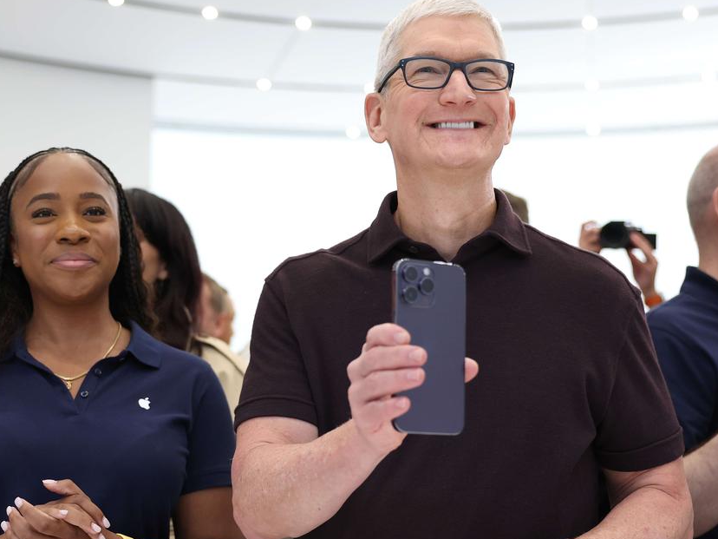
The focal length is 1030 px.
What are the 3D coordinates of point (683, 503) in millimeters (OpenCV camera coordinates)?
(514, 372, 1670)

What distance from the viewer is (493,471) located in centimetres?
158

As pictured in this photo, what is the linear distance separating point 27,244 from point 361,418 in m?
1.20

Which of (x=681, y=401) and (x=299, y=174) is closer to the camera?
(x=681, y=401)

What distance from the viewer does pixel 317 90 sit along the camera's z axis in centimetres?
948

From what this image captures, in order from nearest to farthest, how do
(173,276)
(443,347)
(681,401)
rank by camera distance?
1. (443,347)
2. (681,401)
3. (173,276)

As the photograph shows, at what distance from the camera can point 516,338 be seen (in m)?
1.62

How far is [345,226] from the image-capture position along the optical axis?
428 inches

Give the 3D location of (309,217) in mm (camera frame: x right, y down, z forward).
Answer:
(-524, -546, 10811)

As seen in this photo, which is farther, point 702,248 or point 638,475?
point 702,248

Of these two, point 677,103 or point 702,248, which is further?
point 677,103

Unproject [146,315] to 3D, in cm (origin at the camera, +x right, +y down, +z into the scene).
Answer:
(-51, 11, 244)

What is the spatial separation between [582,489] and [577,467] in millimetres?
36

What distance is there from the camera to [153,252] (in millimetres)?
3178

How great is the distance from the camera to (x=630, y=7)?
7678 millimetres

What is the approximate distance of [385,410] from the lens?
1.27 meters

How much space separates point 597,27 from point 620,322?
265 inches

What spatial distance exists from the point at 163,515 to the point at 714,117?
30.6 ft

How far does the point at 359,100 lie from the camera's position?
9.67 metres

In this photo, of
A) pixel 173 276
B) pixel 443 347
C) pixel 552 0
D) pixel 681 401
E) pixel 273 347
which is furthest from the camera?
pixel 552 0

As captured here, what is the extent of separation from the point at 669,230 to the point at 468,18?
9.15 meters

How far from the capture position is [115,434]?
2.05m

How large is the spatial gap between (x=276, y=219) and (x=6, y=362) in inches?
338
